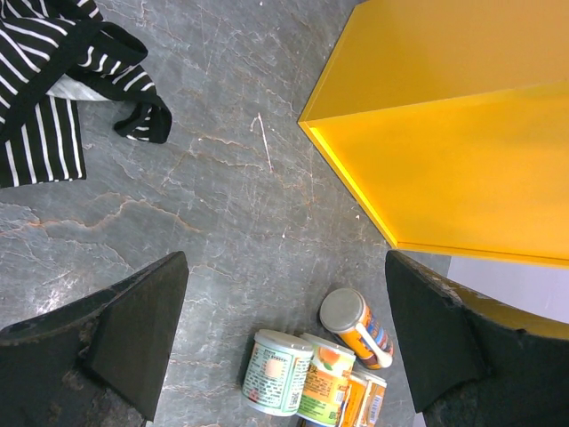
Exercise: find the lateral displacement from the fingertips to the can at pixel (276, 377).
12 millimeters to the left
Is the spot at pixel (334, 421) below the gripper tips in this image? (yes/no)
Yes
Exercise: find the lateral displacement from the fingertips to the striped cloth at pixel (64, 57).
133 millimeters to the left
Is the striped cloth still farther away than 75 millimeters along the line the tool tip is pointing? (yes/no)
Yes
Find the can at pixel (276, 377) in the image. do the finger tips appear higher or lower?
Higher
